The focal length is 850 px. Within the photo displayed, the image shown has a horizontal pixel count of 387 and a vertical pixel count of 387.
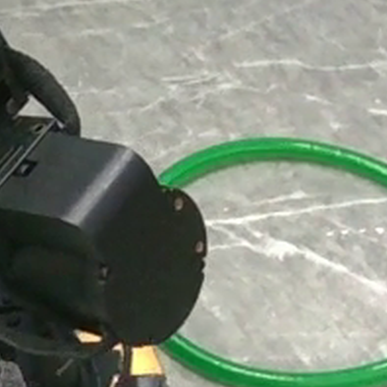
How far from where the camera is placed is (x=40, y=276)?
0.284 meters

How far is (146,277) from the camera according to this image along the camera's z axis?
0.283 metres

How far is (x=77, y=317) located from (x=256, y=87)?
394 mm

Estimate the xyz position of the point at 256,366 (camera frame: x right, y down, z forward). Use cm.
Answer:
(3.5, 10.1, 50.6)

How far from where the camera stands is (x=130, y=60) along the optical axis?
682 mm

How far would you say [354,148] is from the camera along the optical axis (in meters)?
0.609

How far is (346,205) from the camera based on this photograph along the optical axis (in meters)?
0.578

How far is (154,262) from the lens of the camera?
11.22 inches

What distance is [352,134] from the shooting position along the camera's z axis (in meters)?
0.616

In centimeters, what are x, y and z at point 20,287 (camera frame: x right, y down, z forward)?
(-6.1, 3.3, 29.6)

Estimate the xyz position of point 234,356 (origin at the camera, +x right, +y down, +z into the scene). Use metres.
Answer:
(0.023, 0.097, 0.512)

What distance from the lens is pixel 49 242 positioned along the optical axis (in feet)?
0.891

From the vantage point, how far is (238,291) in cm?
54.1
